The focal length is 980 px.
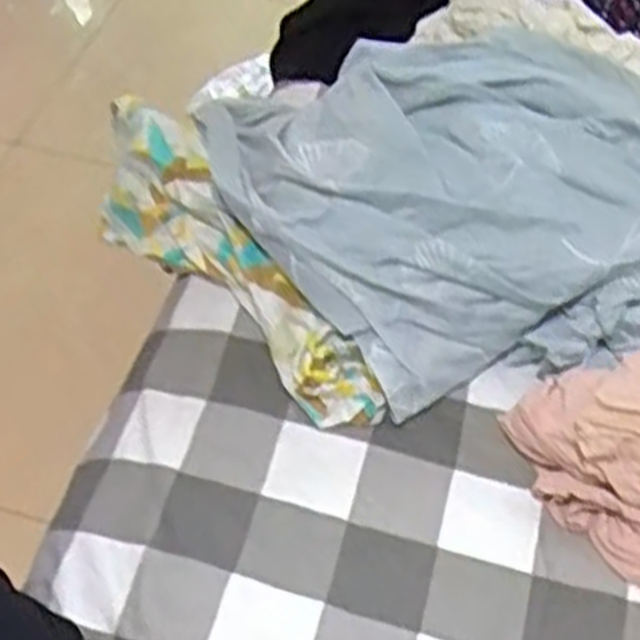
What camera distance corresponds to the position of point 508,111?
2.294 feet

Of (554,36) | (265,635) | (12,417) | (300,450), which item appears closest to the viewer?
(265,635)

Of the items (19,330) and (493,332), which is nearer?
(493,332)

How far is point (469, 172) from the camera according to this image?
688 millimetres

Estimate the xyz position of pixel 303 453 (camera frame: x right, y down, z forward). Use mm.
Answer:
(-11, 91, 666)

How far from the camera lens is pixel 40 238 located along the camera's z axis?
1494mm

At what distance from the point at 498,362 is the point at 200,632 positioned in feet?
0.92

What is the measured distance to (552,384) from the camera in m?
0.65

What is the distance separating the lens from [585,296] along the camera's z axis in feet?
2.21

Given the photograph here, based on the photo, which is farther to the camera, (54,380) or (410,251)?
(54,380)

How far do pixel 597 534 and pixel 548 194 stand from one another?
232mm

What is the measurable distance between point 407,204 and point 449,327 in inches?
3.56

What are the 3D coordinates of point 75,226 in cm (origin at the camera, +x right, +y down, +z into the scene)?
(-36.8, -14.0, 149.9)

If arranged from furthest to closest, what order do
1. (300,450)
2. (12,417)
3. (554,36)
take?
(12,417)
(554,36)
(300,450)

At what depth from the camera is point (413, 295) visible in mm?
684

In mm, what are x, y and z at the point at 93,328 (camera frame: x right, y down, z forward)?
(-326, 13, 1420)

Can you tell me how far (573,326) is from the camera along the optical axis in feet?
2.23

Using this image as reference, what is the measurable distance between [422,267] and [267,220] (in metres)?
0.11

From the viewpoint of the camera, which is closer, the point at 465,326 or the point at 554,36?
the point at 465,326

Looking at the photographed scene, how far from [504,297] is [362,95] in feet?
0.57

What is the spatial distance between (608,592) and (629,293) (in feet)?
0.67

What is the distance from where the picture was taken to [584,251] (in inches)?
26.37

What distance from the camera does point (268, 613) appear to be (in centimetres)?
59.8
